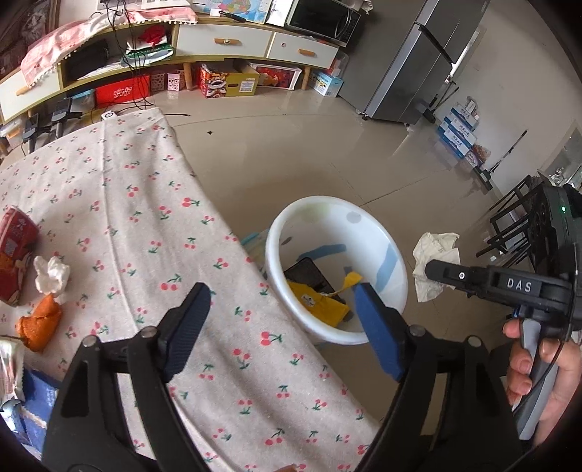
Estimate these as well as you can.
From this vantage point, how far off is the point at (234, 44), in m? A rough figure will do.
approx. 0.78 meters
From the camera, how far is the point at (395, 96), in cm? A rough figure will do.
approx. 118 centimeters
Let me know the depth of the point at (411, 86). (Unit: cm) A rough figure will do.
approx. 115 centimeters
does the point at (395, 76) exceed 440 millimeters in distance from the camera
yes
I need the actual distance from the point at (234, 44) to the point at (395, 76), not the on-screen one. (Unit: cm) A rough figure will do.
approx. 95 centimeters
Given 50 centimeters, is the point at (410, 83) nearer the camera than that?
no
